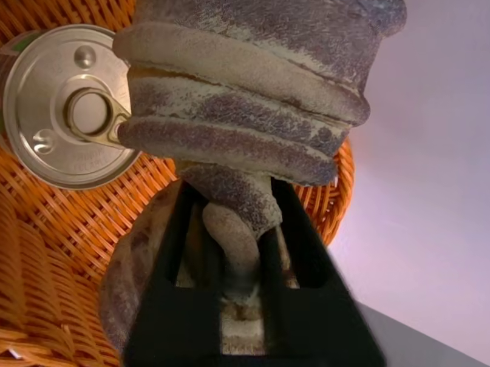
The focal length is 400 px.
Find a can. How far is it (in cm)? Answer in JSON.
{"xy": [54, 89], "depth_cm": 15.0}
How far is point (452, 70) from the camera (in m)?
0.203
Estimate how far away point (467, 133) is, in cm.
21.7
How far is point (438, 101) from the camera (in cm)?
21.7
